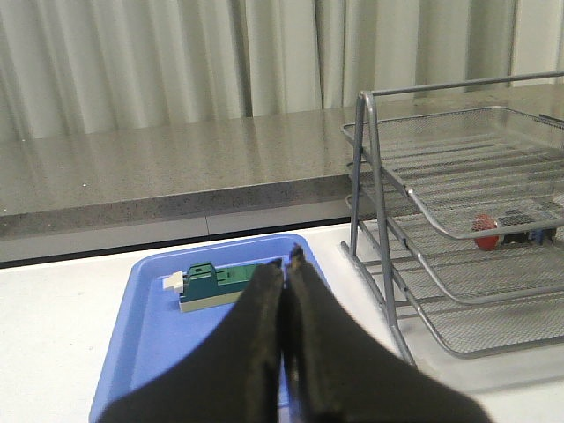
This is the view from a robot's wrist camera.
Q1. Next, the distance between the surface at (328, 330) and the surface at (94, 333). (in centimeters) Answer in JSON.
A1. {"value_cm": 54.7}

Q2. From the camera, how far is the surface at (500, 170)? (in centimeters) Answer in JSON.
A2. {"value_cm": 54.4}

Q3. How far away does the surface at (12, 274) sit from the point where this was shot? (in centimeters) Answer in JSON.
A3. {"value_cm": 70.3}

